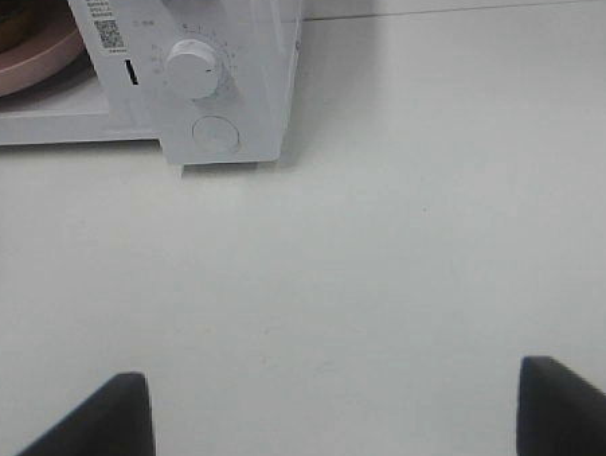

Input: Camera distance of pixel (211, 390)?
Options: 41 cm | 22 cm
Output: 41 cm
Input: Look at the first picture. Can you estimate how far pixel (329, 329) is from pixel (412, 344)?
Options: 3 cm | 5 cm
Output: 5 cm
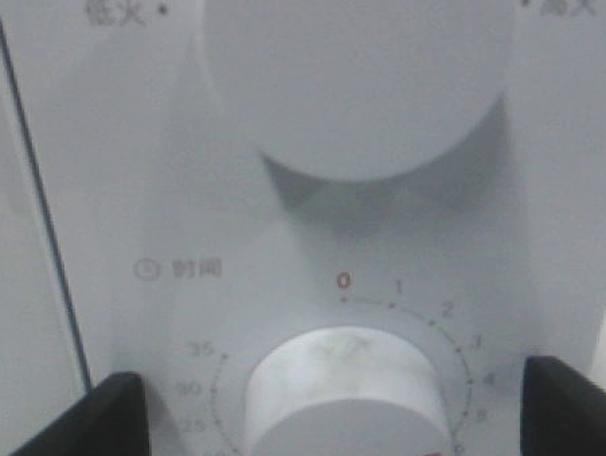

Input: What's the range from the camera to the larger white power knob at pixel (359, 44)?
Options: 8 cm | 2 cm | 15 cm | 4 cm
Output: 8 cm
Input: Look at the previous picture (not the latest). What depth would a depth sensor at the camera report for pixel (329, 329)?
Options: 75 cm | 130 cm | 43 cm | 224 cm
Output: 43 cm
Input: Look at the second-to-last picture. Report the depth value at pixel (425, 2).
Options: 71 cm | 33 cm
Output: 71 cm
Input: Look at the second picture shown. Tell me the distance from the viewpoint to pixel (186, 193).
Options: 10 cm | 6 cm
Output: 10 cm
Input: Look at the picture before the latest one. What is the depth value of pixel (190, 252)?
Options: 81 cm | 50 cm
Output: 50 cm
